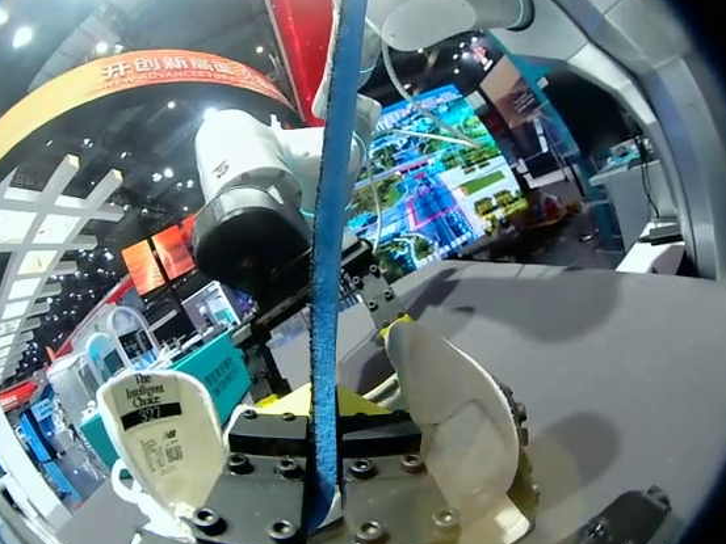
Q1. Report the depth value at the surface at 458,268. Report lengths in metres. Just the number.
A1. 0.66

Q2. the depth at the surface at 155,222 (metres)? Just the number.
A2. 5.52

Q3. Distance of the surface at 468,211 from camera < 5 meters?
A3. Yes

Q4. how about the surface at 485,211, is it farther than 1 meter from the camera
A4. Yes

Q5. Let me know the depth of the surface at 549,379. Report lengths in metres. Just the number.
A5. 0.17

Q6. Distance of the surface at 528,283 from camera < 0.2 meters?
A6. No

